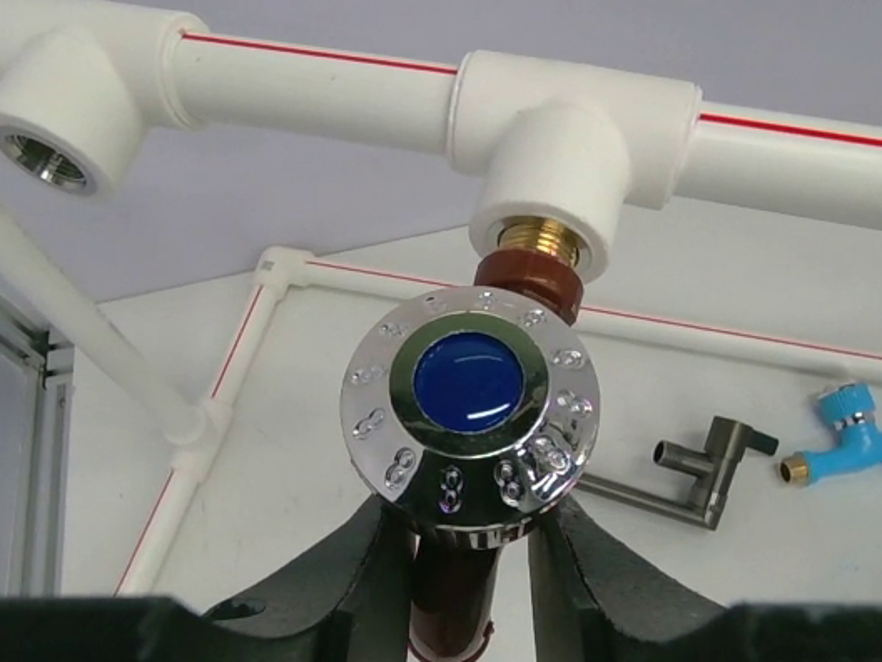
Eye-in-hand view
How far apart are the fingertips and the white pipe at pixel (238, 81)?

It measures 14.0 cm.

From the fingertips, how far forward (along the gripper axis) is the white tee fitting at pixel (568, 139)?

Something like 7.7 cm.

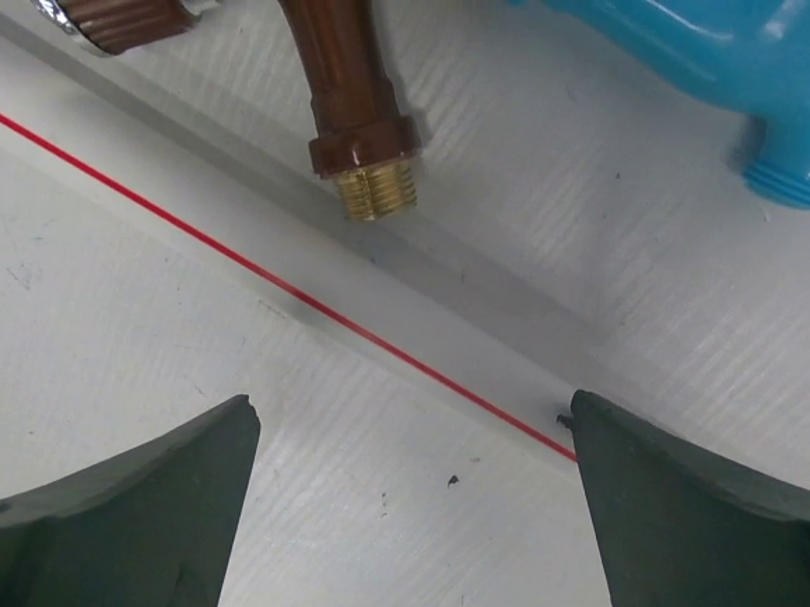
How far apart are the fingertips and the blue faucet?

It measures 11.6 cm.

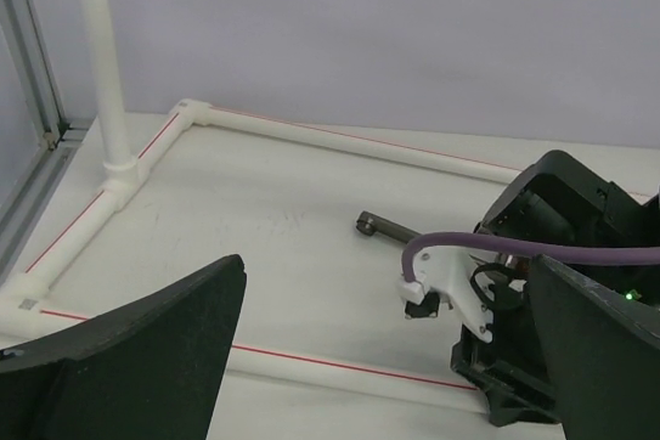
How far apart are the fingertips and the white pipe at pixel (100, 5)?

It measures 41.6 cm.

